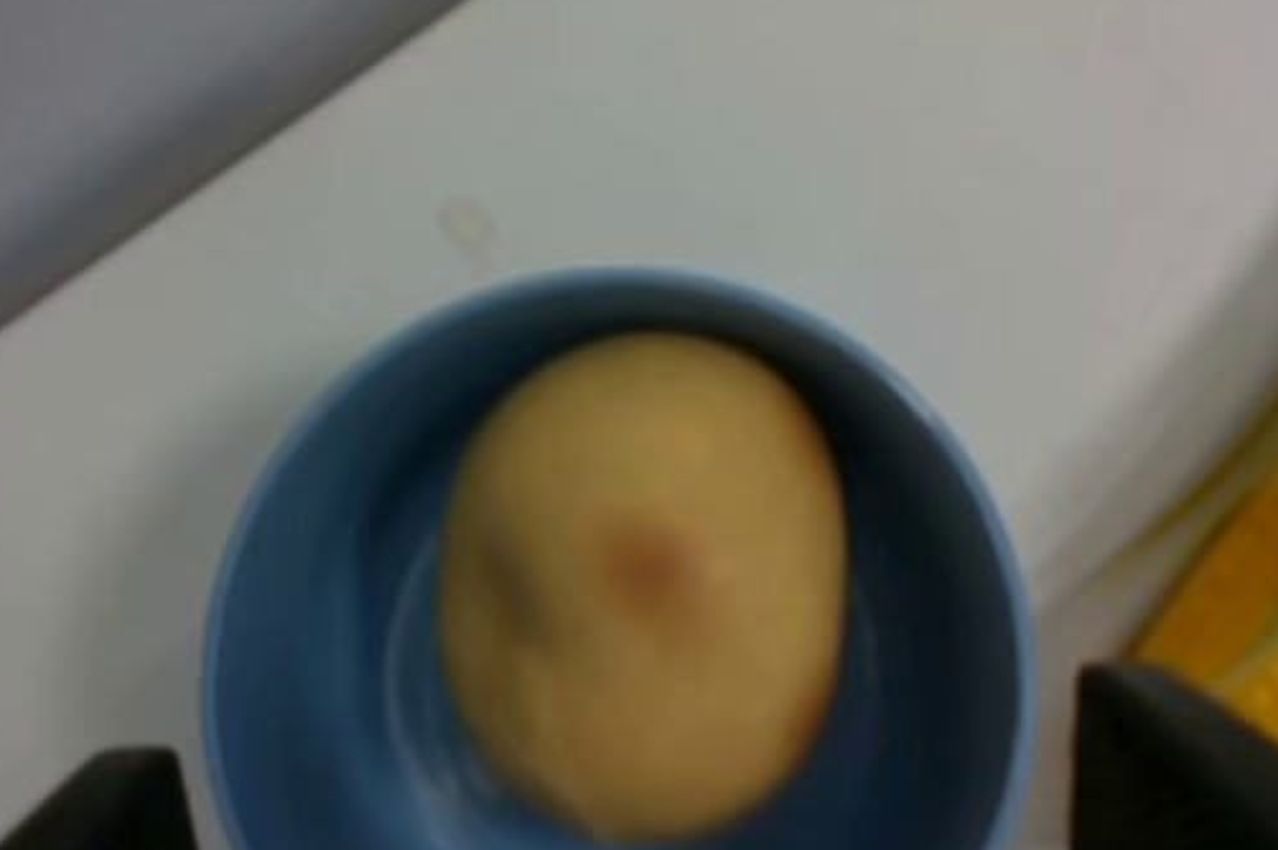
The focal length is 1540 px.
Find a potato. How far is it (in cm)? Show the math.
Pixel: (647, 545)
Endpoints: (642, 334), (642, 838)
Size in the image = 838 - 334 = 504 px
Actual size ~ 6.9 cm
Depth = focal length * actual size / size in the image = 1540 * 6.9 / 504 = 21.1 cm
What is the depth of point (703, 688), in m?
0.198
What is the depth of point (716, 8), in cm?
29.5
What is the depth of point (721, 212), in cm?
28.3
